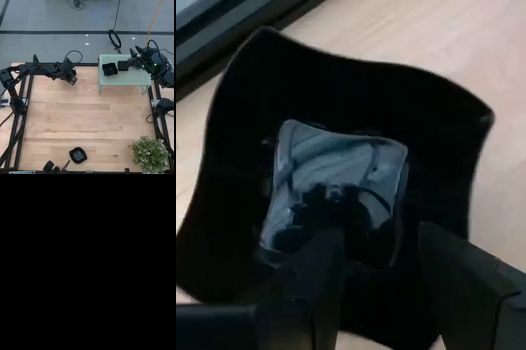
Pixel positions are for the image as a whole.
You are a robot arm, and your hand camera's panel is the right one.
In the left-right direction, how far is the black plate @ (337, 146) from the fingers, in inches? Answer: 0.6 to the left
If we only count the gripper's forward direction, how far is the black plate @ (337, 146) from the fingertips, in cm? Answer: 2.5
